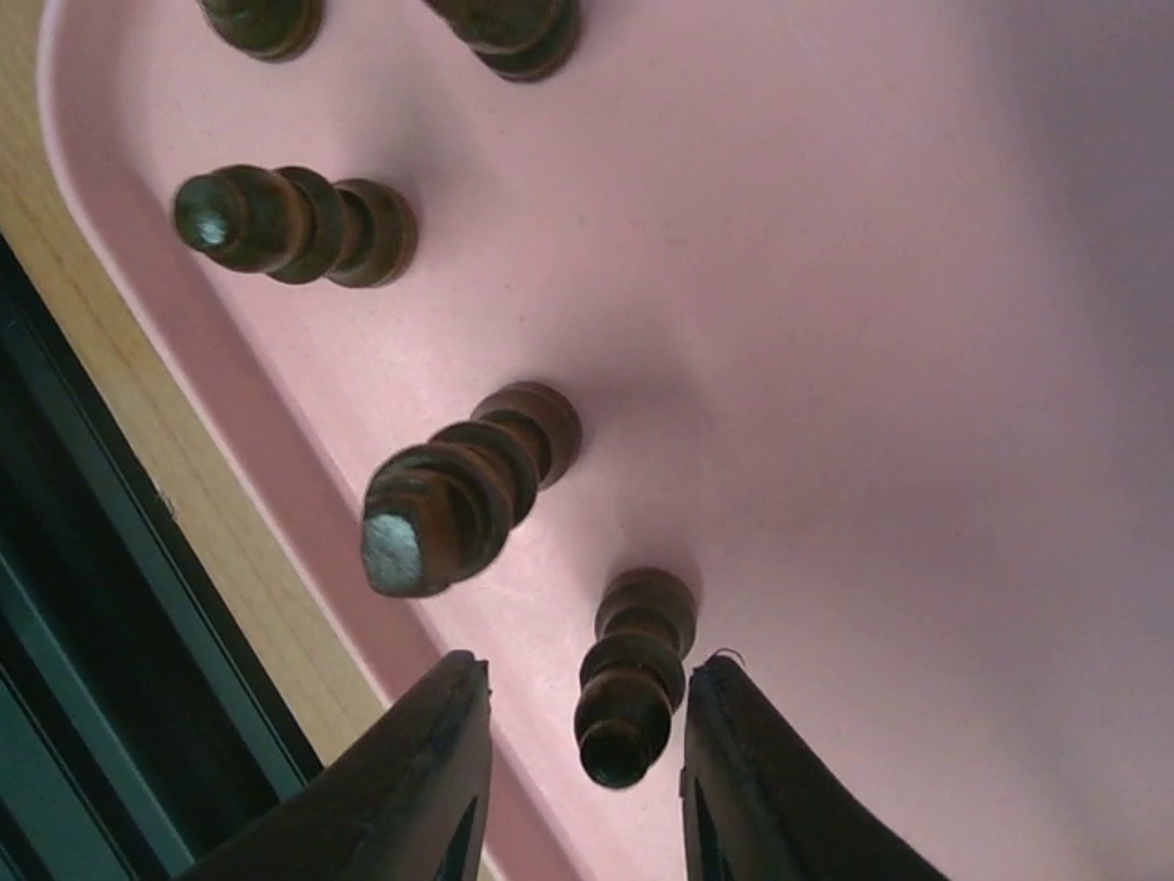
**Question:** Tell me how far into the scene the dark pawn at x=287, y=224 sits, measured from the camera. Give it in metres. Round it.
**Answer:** 0.08 metres

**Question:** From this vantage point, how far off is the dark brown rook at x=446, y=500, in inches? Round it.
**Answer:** 3 inches

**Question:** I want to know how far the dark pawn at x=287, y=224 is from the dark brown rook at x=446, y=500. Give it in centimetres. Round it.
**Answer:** 4 centimetres

